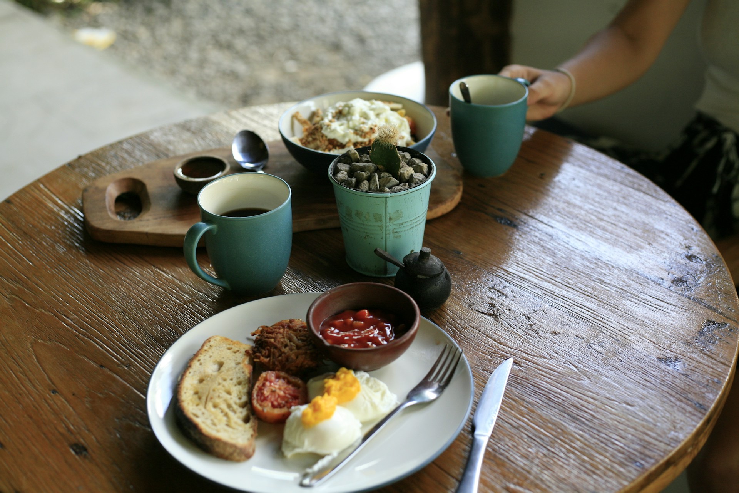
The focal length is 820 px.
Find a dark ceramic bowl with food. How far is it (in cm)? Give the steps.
Location: (329, 101)
Edge pixels: (280, 134), (434, 114)
Size in the image = sqrt((434 - 280)**2 + (134 - 114)**2) = 155 px
Real size ~ 18.4 cm
Depth = focal length * real size / size in the image = 820 * 18.4 / 155 = 97.3 cm
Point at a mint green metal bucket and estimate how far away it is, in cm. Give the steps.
Location: (381, 221)
Edge pixels: (349, 265), (430, 159)
Size in the image = sqrt((430 - 349)**2 + (265 - 159)**2) = 133 px
Real size ~ 12.8 cm
Depth = focal length * real size / size in the image = 820 * 12.8 / 133 = 78.9 cm
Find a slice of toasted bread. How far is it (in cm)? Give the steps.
Location: (219, 399)
Edge pixels: (214, 336), (223, 458)
Size in the image = sqrt((223 - 214)**2 + (458 - 336)**2) = 122 px
Real size ~ 9.7 cm
Depth = focal length * real size / size in the image = 820 * 9.7 / 122 = 65.2 cm
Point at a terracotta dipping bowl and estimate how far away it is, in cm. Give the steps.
Location: (367, 301)
Edge pixels: (306, 321), (417, 324)
Size in the image = sqrt((417 - 306)**2 + (324 - 321)**2) = 111 px
Real size ~ 9.3 cm
Depth = focal length * real size / size in the image = 820 * 9.3 / 111 = 68.7 cm
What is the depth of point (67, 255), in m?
0.850
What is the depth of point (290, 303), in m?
0.746
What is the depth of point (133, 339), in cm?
73.8
